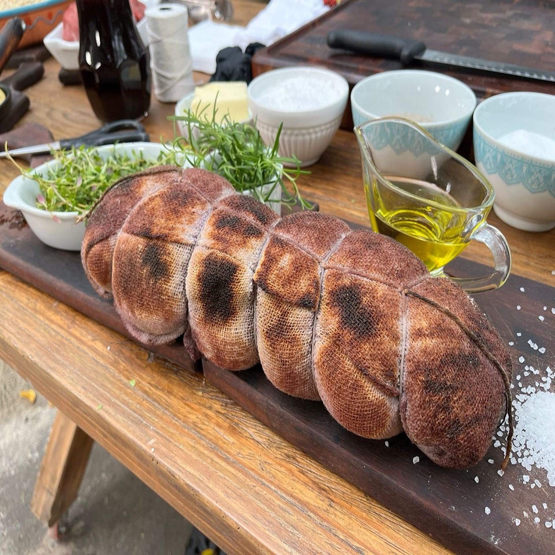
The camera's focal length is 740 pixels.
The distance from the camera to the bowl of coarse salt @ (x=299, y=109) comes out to 74.0 cm.
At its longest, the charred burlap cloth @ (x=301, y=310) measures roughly 30.2 cm.
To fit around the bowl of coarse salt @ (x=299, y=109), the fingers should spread 9.9 cm.
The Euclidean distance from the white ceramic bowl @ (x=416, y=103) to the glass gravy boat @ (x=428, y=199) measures 17.1 cm.
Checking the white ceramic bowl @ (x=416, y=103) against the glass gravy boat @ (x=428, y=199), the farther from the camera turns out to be the white ceramic bowl.
